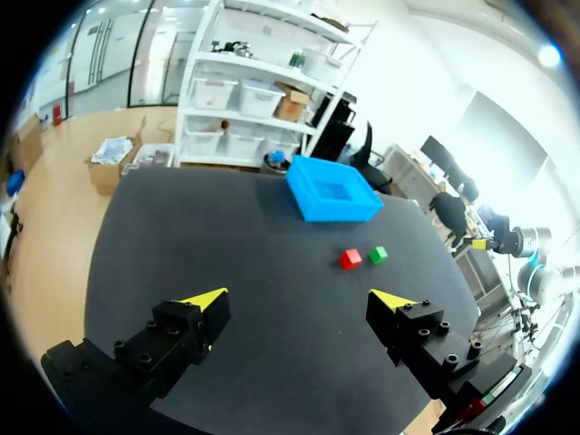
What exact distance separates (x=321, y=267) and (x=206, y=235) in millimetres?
217

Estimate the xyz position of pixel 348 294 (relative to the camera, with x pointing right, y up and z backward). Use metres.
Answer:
(0.095, -0.137, -0.337)

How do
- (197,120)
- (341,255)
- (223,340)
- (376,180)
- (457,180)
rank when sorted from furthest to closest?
(457,180), (376,180), (197,120), (341,255), (223,340)

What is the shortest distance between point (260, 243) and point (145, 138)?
2130 millimetres

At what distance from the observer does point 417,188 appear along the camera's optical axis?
2.63 metres

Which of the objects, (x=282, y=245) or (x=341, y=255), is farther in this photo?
(x=341, y=255)

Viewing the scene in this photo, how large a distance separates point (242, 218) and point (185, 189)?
0.14 meters

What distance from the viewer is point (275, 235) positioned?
0.36 meters

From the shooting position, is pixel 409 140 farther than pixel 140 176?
Yes

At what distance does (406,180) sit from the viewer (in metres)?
2.79

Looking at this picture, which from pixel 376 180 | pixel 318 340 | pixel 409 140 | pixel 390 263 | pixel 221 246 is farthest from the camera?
pixel 409 140

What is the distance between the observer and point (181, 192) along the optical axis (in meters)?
0.33

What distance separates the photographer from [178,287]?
216mm

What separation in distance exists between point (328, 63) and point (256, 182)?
1248 mm

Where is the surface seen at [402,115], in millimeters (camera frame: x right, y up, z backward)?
(1451, 1475, -2065)

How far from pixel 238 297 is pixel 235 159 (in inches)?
56.34

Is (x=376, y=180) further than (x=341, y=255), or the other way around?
(x=376, y=180)

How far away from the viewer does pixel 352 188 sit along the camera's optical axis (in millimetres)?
583

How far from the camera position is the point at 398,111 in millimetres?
2007

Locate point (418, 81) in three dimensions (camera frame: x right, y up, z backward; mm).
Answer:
(1618, 1899, -1662)

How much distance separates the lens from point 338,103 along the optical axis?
1592 mm

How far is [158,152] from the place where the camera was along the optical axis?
3.833ft

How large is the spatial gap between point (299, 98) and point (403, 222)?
1.14 m
